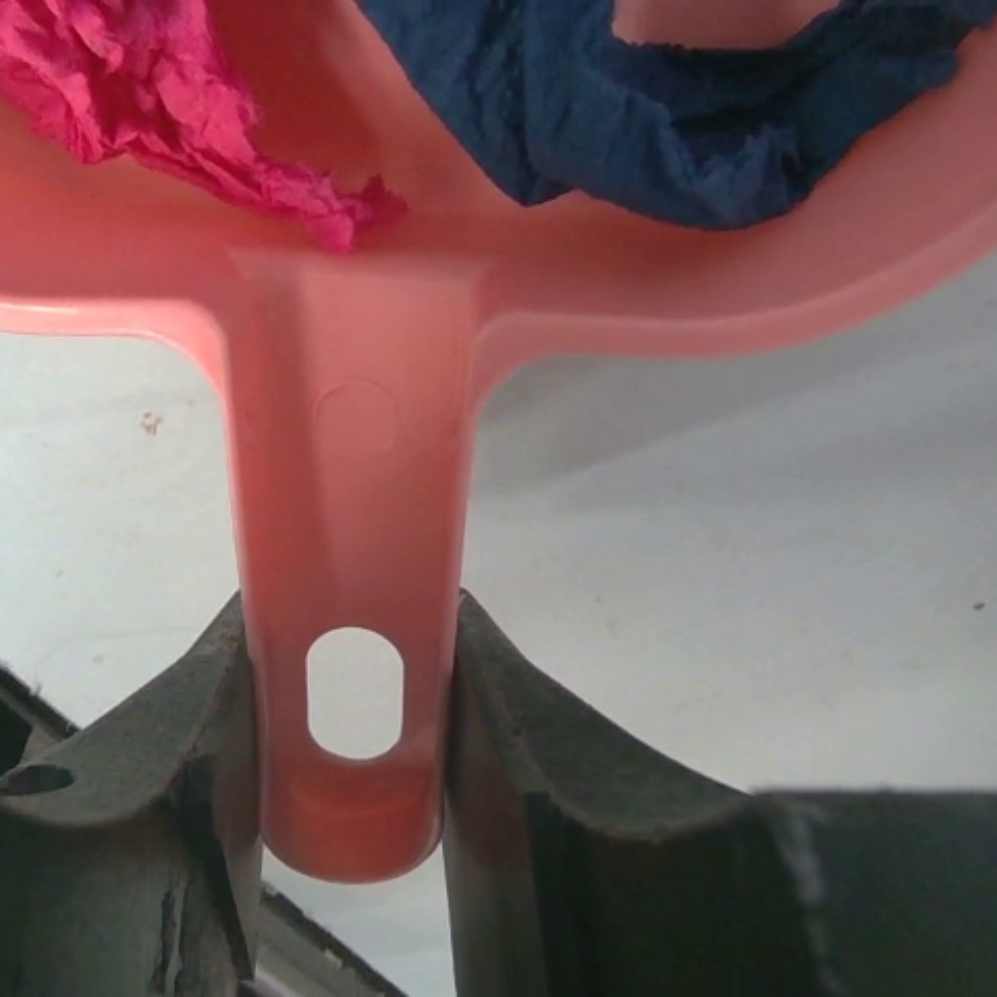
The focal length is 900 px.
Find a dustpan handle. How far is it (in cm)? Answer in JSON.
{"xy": [349, 406], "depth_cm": 9.8}
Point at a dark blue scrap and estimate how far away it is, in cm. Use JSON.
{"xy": [698, 136], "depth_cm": 9.8}
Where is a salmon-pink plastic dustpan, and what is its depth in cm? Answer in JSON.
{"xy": [356, 347], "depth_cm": 9.5}
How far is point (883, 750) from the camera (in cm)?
20.6
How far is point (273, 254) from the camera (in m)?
0.098
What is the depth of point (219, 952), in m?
0.076
